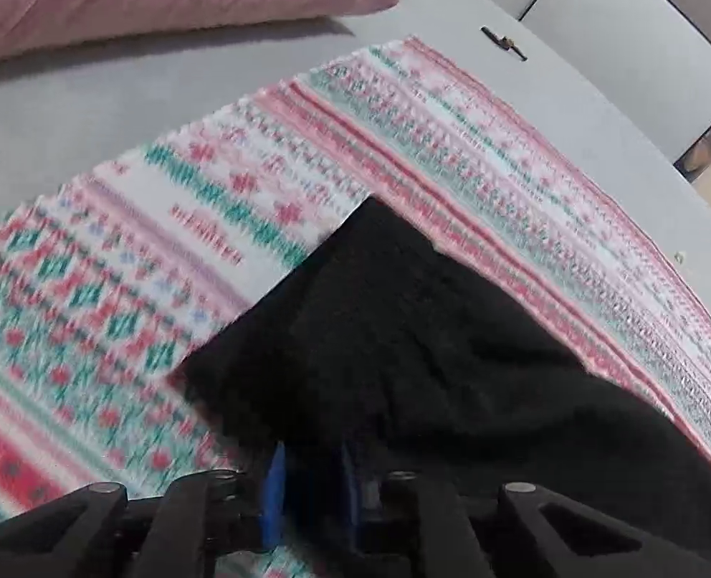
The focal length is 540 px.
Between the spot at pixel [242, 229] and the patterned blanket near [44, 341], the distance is 11 cm.
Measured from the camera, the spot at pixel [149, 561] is 7 cm away.
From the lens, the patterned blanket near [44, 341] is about 16 cm away.
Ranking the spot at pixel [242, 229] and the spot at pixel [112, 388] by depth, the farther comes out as the spot at pixel [242, 229].
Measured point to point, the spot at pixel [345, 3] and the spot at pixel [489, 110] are 22 cm apart.
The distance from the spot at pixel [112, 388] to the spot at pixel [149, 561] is 11 cm.
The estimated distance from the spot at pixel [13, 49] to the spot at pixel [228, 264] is 16 cm.
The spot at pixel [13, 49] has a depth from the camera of 20 cm.
